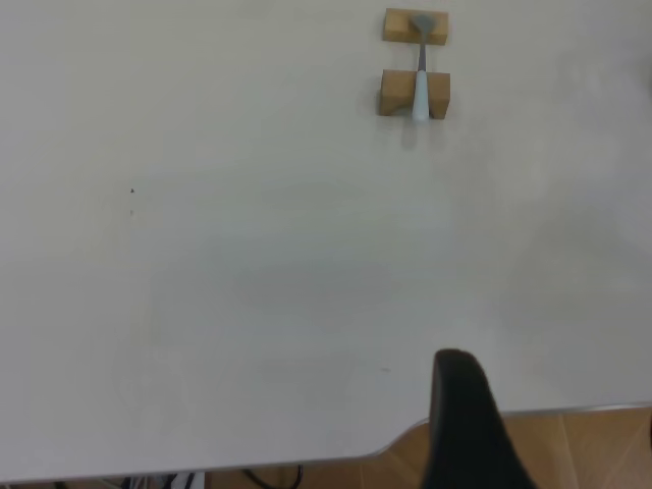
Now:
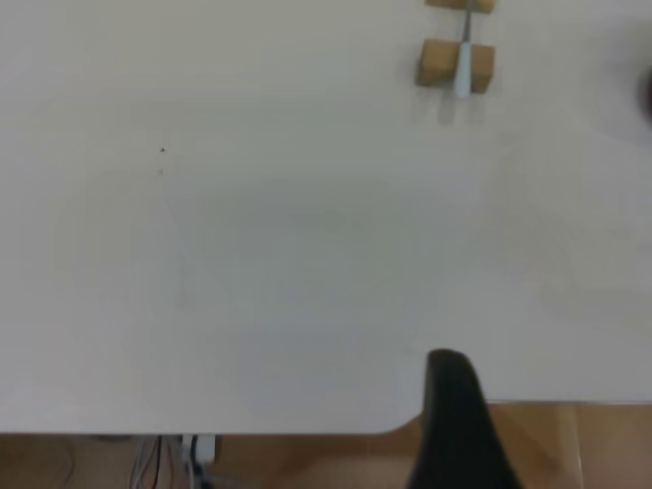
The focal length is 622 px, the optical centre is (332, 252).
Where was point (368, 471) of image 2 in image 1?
out of view
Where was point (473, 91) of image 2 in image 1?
[432, 116]
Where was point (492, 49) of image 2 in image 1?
[447, 75]
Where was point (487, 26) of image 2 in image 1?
[441, 56]
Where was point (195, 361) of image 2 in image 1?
[167, 395]
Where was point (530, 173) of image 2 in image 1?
[493, 191]
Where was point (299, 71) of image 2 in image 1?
[262, 107]
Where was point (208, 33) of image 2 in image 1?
[172, 76]
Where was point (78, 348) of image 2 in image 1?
[47, 391]
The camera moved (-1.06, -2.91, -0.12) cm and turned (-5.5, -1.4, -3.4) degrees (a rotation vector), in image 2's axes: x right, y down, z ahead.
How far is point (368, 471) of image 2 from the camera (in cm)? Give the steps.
Same point in image 1: out of view, so can't triangulate
Depth ≈ 111.9 cm
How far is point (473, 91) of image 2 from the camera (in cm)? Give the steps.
Same point in image 1: (432, 116)
Lens distortion: small
Without the rotation = (432, 116) rotated by (5.5, 1.4, 3.4) degrees = (460, 58)
Disparity in y = 58 − 91 = -33 px
Pixels from centre = 58 − 252 = -194 px
Depth = (focal length × move down − pixels from centre × move ahead) / disparity = (622 × (-2.91) − (-194) × (-0.12)) / (-33) = (-1810.02 − 23.28) / (-33) = -1833.3 / (-33) = 55.6 cm
